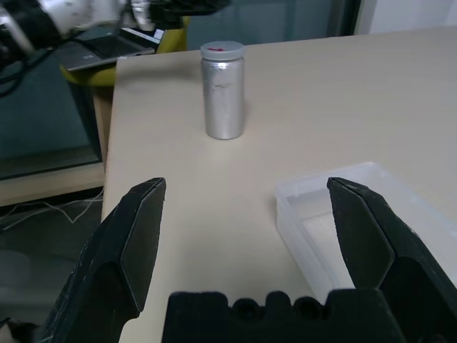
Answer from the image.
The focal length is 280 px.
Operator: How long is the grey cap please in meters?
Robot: ~0.050 metres
